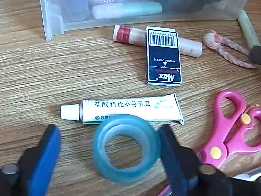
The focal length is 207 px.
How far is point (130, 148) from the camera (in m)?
0.127
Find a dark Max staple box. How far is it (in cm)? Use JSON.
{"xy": [164, 55], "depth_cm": 16.2}
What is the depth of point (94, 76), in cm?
16.1
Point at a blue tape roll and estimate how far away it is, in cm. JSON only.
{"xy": [126, 151], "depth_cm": 12.5}
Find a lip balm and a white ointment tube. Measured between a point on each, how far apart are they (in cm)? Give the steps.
Lip balm: pixel (126, 35), depth ≈ 17.8 cm
White ointment tube: pixel (123, 110), depth ≈ 12.9 cm
Difference across the image ≈ 5.8 cm
Depth difference = 17.8 − 12.9 = 4.9 cm
Total distance = √(difference across the image² + depth difference²) = √(5.8² + 4.9²) = 7.6 cm
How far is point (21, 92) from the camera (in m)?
0.145
